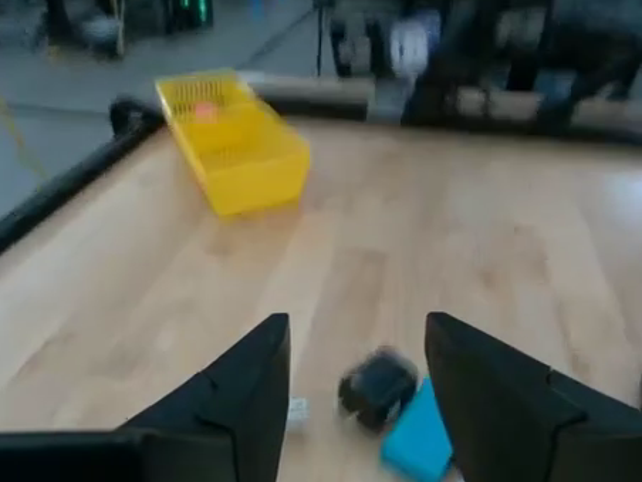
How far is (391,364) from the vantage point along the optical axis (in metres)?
0.285

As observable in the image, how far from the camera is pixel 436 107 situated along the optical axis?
646 mm

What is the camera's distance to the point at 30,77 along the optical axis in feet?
11.779

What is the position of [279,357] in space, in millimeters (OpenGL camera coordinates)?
(-8, -22, -85)

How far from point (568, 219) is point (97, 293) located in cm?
45.3

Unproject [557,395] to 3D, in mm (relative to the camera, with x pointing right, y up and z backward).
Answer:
(34, -22, -65)

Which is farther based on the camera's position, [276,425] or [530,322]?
[530,322]

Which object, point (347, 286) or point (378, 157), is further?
point (378, 157)

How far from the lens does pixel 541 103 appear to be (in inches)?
24.03

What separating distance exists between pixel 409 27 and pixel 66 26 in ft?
15.724

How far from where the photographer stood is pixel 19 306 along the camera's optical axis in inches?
14.44

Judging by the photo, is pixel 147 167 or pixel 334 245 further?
pixel 147 167

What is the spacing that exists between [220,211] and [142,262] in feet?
0.298

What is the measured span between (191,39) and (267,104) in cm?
419.0

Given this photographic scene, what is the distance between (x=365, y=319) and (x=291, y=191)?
0.174 meters

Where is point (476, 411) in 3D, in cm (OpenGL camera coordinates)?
(2.7, -2.9, -7.9)

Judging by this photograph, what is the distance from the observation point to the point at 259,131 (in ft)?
1.869

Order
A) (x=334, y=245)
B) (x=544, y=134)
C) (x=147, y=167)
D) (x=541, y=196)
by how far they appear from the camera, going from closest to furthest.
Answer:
(x=334, y=245)
(x=541, y=196)
(x=147, y=167)
(x=544, y=134)

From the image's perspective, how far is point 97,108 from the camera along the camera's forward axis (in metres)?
3.063

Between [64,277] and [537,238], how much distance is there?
436mm

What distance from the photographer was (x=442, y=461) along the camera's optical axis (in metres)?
0.252

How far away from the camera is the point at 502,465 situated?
0.071 meters

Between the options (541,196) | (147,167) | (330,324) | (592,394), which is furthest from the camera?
(147,167)
